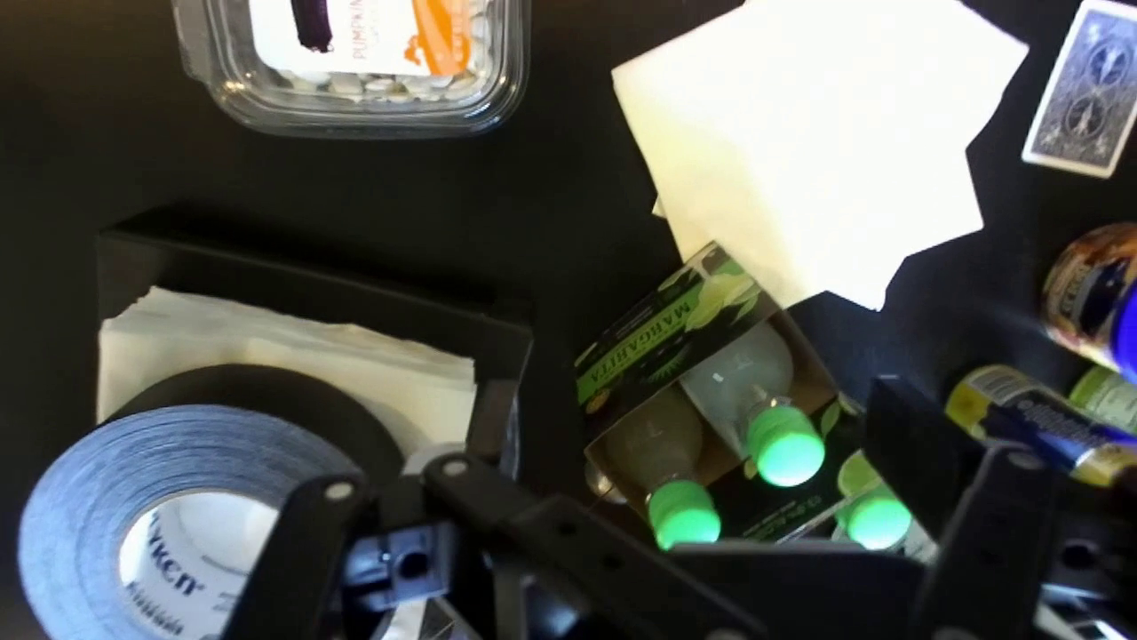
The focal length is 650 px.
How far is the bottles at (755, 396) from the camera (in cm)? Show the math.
True size ≈ 6.9 cm
Edge pixels: (723, 348), (809, 478)
Size in the image = √((809 - 723)² + (478 - 348)²) = 156 px
Depth = focal length × true size / size in the image = 650 × 6.9 / 156 = 28.8 cm
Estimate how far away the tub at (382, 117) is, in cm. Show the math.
True size ≈ 15.2 cm
Edge pixels: (185, 70), (528, 70)
Size in the image = 528 - 185 = 343 px
Depth = focal length × true size / size in the image = 650 × 15.2 / 343 = 28.8 cm
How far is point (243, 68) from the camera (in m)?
0.291
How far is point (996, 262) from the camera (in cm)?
41.5
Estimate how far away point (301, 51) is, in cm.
29.3
